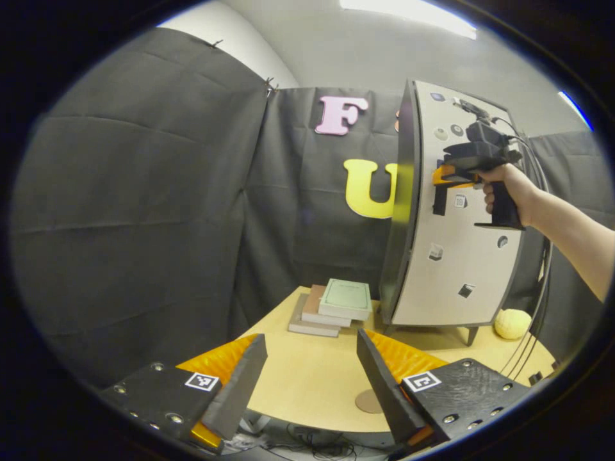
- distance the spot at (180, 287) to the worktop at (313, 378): 71.4cm
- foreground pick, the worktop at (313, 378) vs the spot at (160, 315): the worktop at (313, 378)
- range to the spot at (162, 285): 67.7cm
